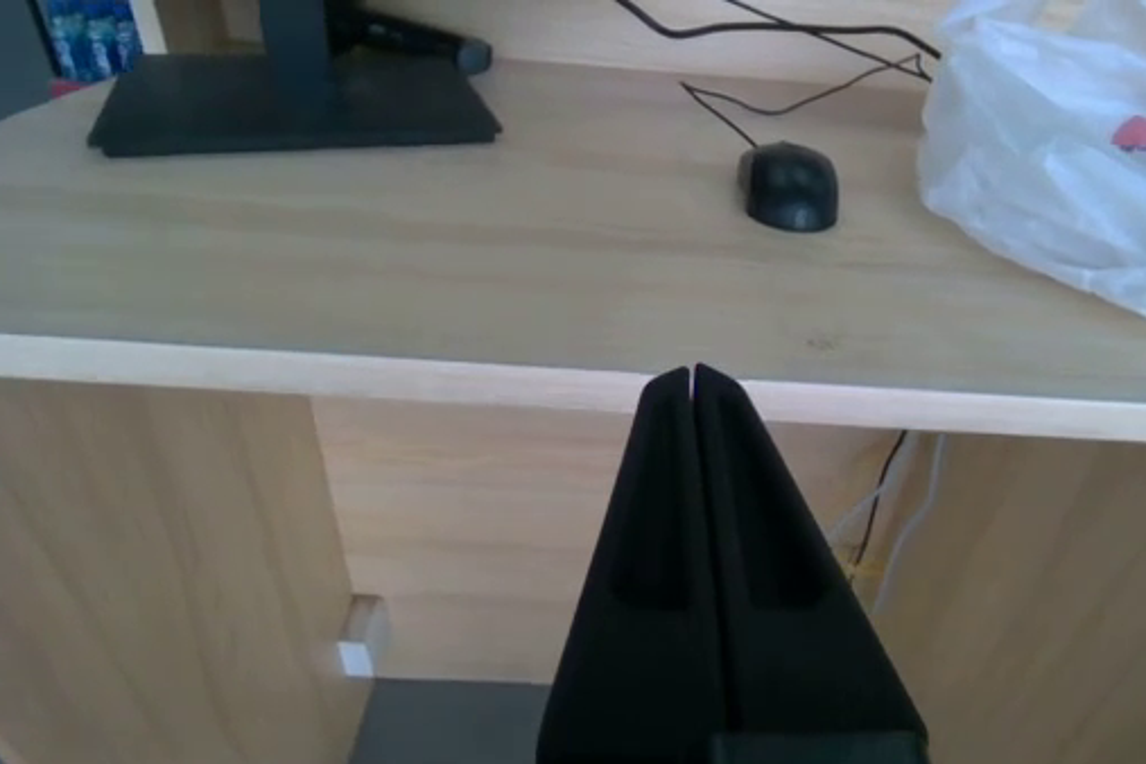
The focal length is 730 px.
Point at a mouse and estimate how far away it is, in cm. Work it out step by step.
Position in the image: (787, 172)
Endpoints: (740, 187), (837, 187)
Size in pixels = 837 − 740 = 97 px
True size ≈ 5.4 cm
Distance from the camera = focal length × true size ÷ size in pixels = 730 × 5.4 ÷ 97 = 40.6 cm
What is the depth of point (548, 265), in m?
0.323
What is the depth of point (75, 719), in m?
0.521
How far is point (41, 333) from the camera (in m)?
0.258
